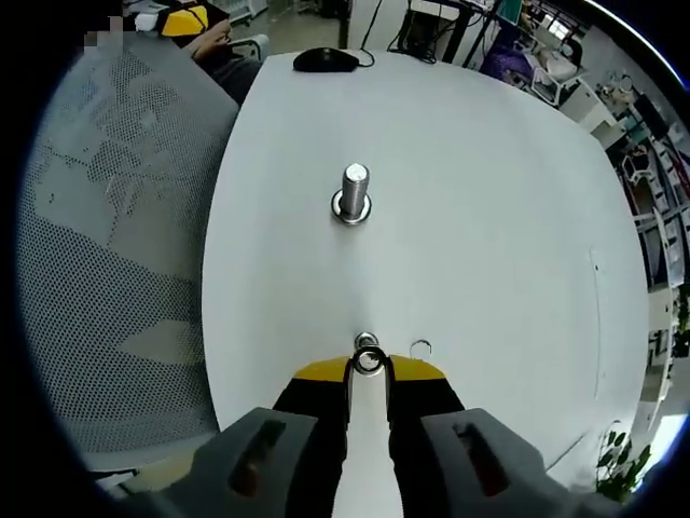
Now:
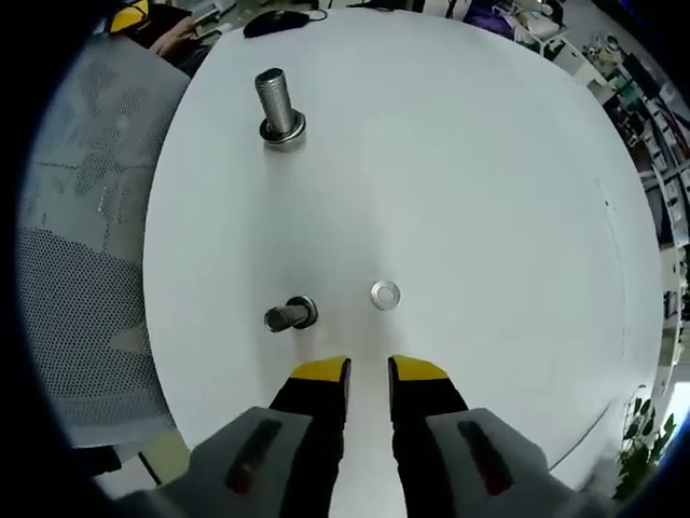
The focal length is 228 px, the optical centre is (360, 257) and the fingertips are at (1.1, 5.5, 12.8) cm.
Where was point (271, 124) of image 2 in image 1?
[344, 204]
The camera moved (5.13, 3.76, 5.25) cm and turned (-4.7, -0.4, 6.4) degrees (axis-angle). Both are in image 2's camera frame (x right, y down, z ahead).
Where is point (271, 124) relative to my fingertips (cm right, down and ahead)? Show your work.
In image 1: (344, 204)
Lens distortion: too large to triangulate
Estimated depth ≈ 13.6 cm
Right of the camera ≈ -6.5 cm
Down from the camera ≈ -9.7 cm
From the fingertips = (right, down, depth) − fingertips = (-6.5, -9.7, 13.6) − (1.1, 5.5, 12.8) = (-7.6, -15.2, 0.8) cm
Between the fingers? no
